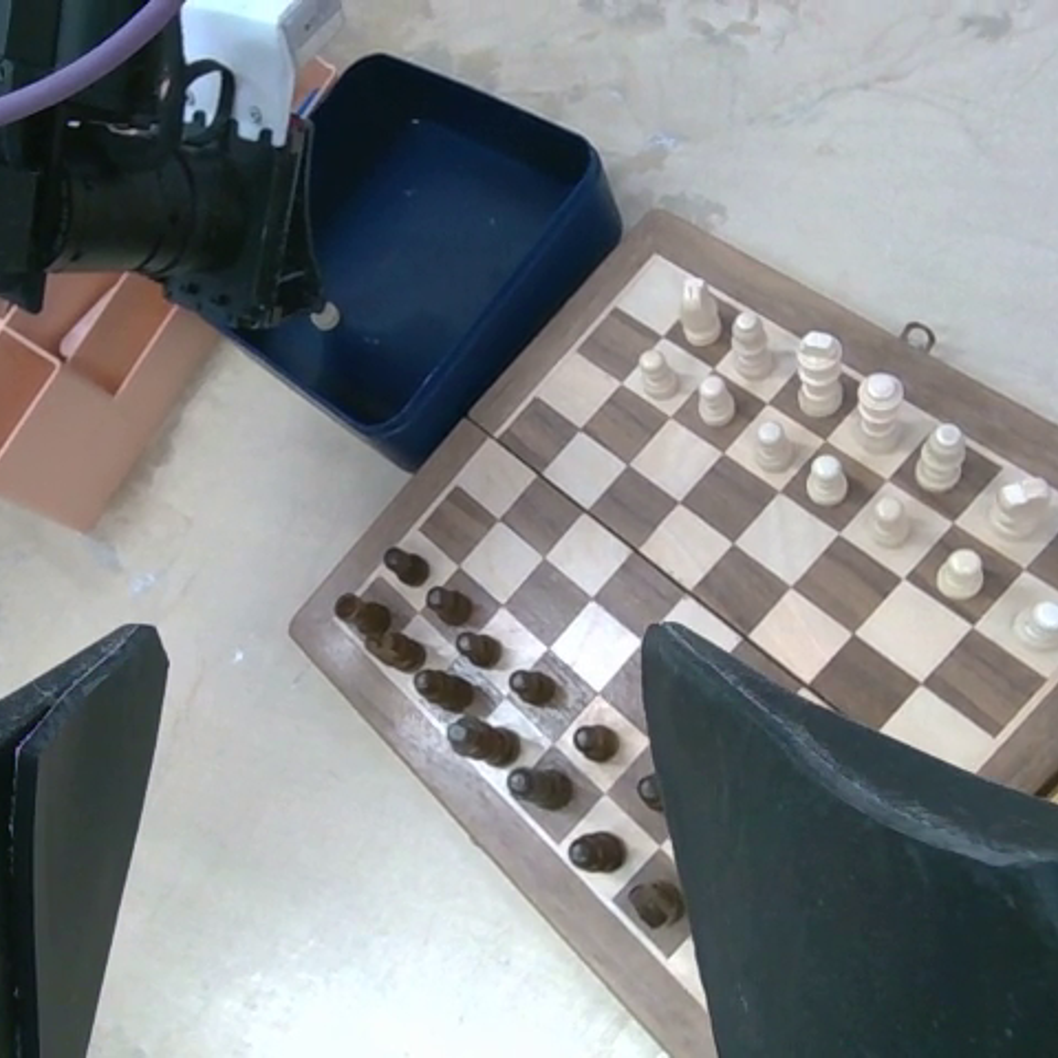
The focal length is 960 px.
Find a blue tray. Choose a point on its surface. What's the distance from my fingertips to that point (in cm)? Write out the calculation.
Where the fingertips would meet: pixel (399, 642), depth ≈ 15.0 cm
Blue tray: pixel (459, 197), depth ≈ 56.4 cm
Ahead = object depth − fingertip depth = 56.4 − 15.0 = 41.4 cm
Right of the fingertips ≈ 3.1 cm
Down from the fingertips ≈ -22.0 cm
Distance = √(ahead² + right² + down²) = √(41.4² + 3.1² + (-22.0)²) = 47.0 cm
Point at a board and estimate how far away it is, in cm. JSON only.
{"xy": [596, 512], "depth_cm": 44.7}
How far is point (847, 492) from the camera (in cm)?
40.5
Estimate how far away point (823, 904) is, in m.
0.085
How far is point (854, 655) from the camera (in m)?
0.384
